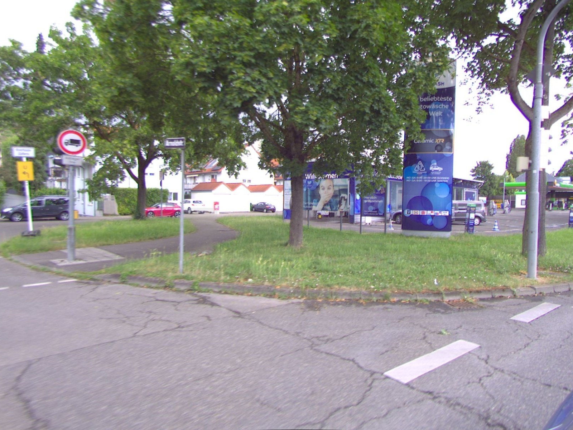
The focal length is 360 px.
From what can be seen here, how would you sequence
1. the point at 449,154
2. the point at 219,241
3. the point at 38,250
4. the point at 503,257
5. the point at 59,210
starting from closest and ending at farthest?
the point at 503,257 < the point at 38,250 < the point at 219,241 < the point at 449,154 < the point at 59,210

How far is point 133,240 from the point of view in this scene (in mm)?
12420

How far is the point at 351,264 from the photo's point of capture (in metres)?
7.62

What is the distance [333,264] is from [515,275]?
381cm

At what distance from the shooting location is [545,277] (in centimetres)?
724

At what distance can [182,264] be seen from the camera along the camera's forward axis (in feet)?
24.1

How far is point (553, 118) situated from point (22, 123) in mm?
19159

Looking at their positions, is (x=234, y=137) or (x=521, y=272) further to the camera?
(x=234, y=137)

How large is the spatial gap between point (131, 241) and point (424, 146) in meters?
12.0

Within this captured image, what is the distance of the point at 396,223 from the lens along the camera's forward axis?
78.6ft

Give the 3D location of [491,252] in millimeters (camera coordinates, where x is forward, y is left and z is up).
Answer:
(9277, -5482, -972)

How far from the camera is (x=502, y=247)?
10509 millimetres

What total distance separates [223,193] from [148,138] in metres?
29.3

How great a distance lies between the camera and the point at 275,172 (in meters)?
9.84

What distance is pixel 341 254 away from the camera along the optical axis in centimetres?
904

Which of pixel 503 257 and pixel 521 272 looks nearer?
pixel 521 272

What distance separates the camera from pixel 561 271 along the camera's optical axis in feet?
25.4

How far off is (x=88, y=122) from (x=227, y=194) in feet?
96.1

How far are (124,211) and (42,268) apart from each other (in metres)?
27.8

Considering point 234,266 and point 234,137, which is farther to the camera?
point 234,137

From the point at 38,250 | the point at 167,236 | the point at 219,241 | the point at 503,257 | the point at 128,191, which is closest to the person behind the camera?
the point at 503,257

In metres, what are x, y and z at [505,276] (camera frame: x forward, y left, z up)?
(7.24, -4.58, -1.23)

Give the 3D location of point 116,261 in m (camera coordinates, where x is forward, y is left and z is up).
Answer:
(8.02, 3.73, -0.99)
